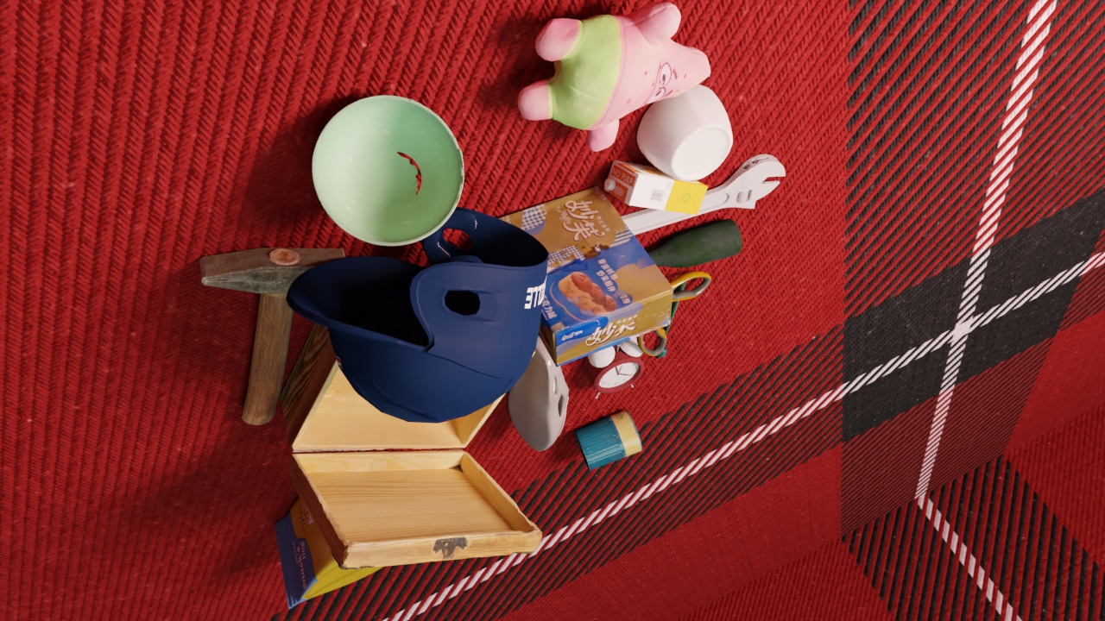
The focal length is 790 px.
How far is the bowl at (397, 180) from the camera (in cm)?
82.6
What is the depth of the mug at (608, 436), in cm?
148.0
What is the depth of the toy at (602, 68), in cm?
85.7
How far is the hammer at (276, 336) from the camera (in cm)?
99.2
